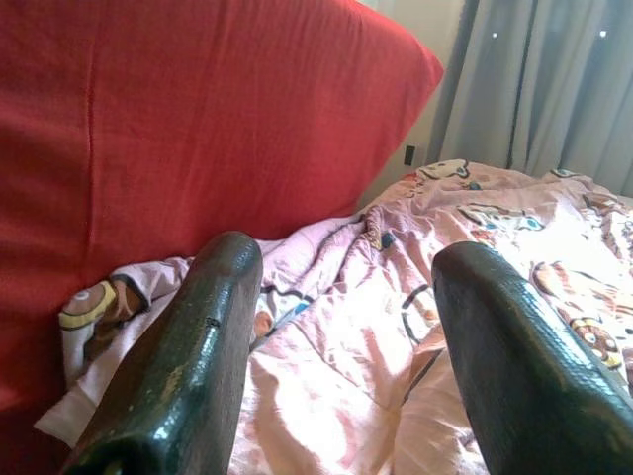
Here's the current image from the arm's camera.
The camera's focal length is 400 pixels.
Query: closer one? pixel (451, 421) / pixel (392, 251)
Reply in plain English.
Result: Pixel (451, 421) is closer.
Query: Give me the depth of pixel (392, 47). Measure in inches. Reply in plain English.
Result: 24.4in.
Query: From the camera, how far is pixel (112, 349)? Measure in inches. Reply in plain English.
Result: About 16.6in from the camera.
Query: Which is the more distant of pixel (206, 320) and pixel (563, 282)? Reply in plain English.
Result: My answer is pixel (563, 282).
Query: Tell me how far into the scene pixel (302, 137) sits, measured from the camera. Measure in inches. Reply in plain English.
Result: Estimated at 22.5in.
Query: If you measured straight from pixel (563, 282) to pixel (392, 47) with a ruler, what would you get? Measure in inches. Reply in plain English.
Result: That's roughly 20.7in.
